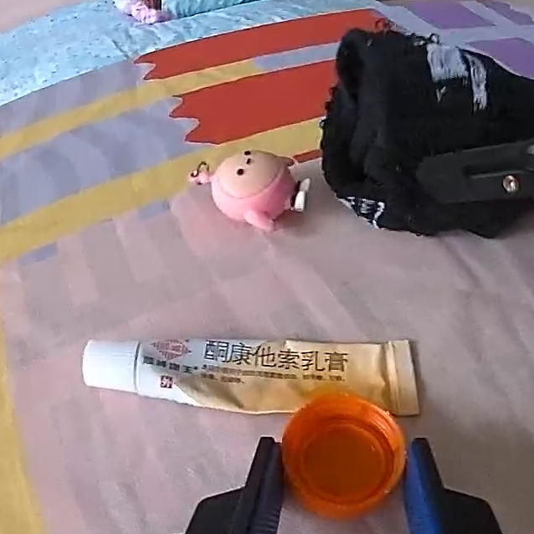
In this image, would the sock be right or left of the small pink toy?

Right

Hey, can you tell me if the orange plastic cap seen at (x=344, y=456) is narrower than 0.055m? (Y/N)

Y

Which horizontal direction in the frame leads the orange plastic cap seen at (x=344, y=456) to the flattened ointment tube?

Left

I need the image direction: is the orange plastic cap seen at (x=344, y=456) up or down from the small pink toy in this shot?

Down

